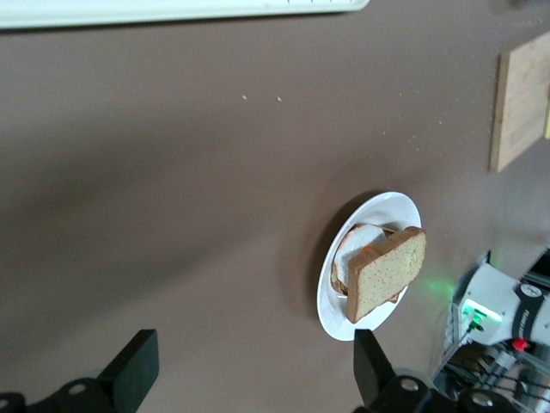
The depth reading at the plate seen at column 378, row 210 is 460 millimeters.
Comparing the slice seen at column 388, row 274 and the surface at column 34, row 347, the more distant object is the slice seen at column 388, row 274.
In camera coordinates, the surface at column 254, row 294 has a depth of 388 millimeters.
